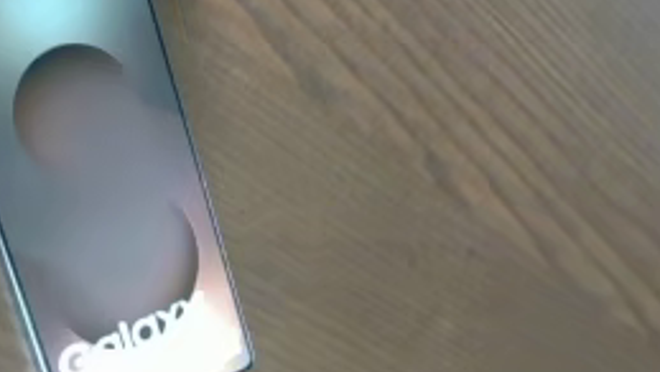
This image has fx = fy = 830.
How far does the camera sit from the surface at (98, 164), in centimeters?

about 26.8 centimeters

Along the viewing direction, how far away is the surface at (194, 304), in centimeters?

about 29.4 centimeters

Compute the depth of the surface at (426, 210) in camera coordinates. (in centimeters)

about 38.8 centimeters

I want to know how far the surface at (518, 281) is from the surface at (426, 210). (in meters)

about 0.076 meters

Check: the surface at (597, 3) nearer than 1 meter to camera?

yep

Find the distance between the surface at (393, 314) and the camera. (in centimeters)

about 37.5 centimeters

